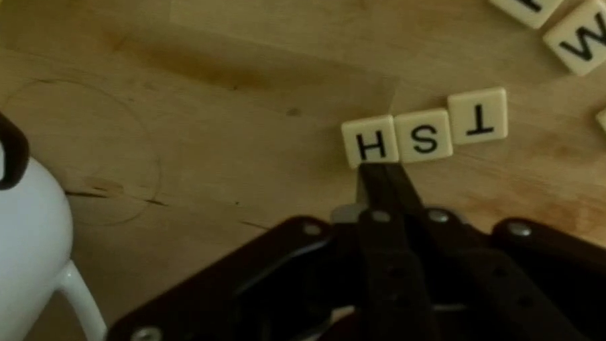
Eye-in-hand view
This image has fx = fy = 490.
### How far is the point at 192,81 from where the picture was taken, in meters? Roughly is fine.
About 0.18 m from the camera.

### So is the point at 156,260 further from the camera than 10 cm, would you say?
Yes.

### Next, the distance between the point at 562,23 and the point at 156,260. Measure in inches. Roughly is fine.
Looks like 7 in.

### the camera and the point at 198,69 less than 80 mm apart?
No.

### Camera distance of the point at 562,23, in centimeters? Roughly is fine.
15 cm or so.

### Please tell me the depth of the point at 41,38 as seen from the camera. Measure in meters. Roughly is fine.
Somewhere near 0.17 m.

